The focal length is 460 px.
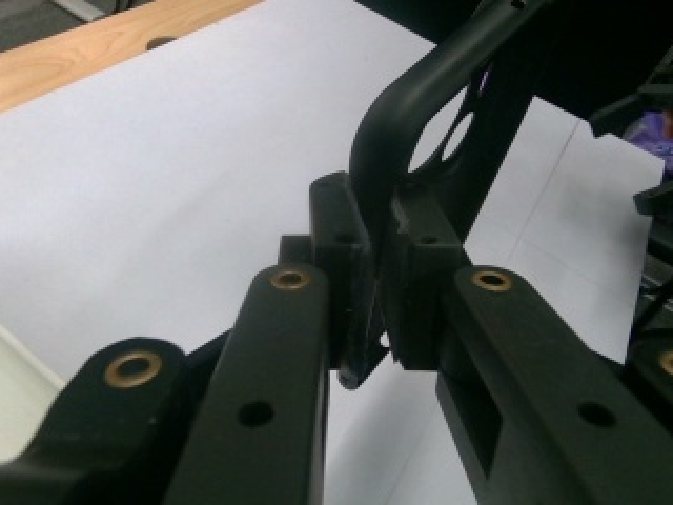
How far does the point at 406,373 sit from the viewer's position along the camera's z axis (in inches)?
11.75

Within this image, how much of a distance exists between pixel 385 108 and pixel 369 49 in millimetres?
494

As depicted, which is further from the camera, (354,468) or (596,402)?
(354,468)

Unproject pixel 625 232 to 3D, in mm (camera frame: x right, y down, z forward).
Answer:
(281, -19, 442)

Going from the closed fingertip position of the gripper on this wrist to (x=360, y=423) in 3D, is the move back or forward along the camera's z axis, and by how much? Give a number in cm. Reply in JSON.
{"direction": "forward", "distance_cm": 16.4}

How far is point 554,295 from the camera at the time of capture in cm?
37.1

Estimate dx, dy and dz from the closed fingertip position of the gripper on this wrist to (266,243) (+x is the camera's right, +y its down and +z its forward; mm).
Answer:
(-56, -2, 229)

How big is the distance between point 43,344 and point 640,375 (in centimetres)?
28.7

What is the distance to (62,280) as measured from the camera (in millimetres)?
283

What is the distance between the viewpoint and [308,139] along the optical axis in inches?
16.45

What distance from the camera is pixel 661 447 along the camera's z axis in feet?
0.163

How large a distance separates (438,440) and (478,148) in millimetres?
204

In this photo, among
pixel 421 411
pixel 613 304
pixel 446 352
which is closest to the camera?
pixel 446 352

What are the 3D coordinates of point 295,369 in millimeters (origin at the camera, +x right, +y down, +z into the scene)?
(-6, 16, 62)

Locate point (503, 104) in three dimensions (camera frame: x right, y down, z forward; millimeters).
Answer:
(45, -40, 124)

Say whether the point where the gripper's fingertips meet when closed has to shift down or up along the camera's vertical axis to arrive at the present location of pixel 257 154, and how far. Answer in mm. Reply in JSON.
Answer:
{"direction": "up", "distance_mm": 79}

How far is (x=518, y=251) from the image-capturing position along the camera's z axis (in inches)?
15.40

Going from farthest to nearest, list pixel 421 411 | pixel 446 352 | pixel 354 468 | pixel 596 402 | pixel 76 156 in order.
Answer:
1. pixel 76 156
2. pixel 421 411
3. pixel 354 468
4. pixel 446 352
5. pixel 596 402

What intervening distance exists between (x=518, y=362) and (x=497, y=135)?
0.284 ft

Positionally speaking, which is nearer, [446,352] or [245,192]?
[446,352]

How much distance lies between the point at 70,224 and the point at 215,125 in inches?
5.93

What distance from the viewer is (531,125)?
0.519 m

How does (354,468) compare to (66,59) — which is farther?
(66,59)

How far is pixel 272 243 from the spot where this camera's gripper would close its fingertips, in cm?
23.7

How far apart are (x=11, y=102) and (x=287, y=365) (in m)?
0.459

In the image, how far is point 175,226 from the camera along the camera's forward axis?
32.7cm

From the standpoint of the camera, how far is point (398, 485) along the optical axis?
0.839 feet
